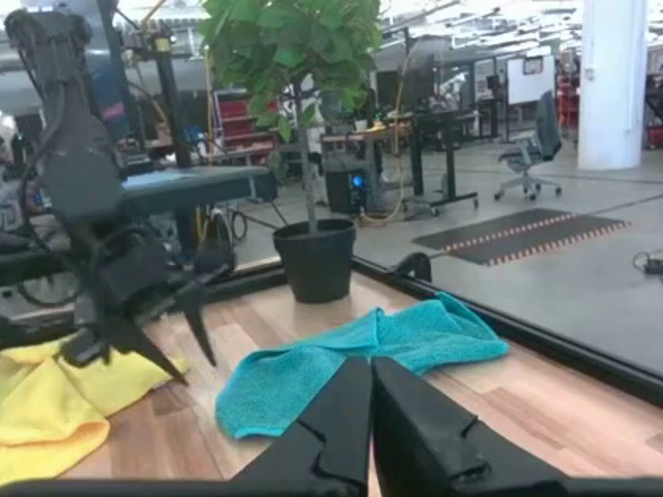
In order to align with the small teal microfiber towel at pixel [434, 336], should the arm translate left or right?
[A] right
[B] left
A
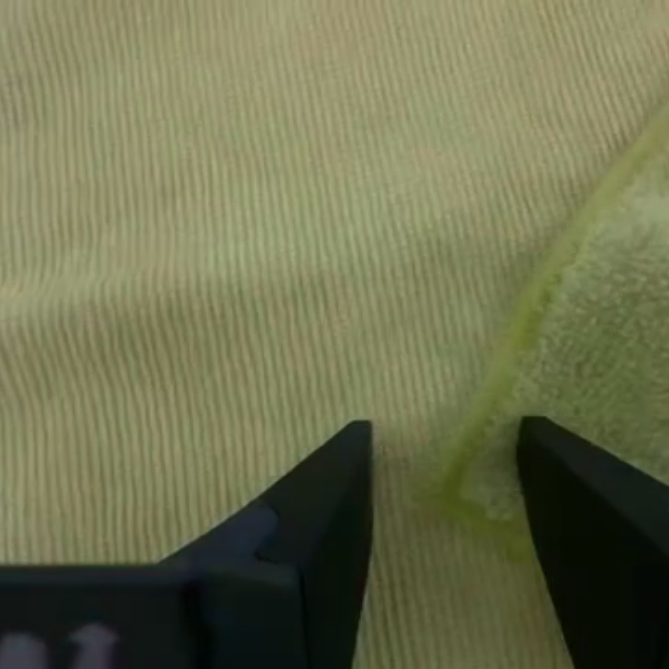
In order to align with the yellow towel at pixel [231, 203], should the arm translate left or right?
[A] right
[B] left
B
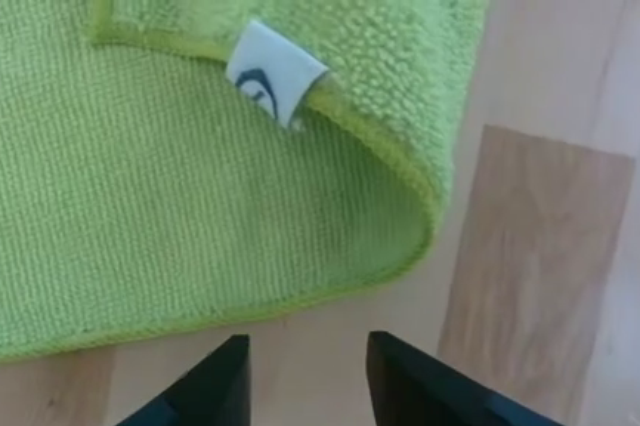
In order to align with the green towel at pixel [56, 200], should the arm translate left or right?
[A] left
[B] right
A
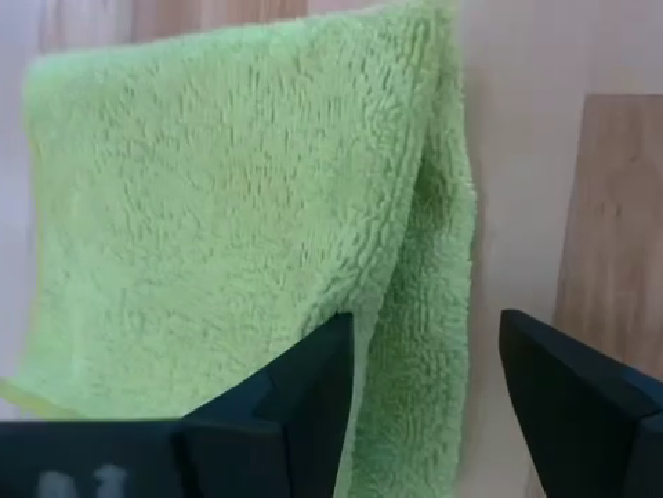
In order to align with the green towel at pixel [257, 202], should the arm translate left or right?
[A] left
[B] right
A
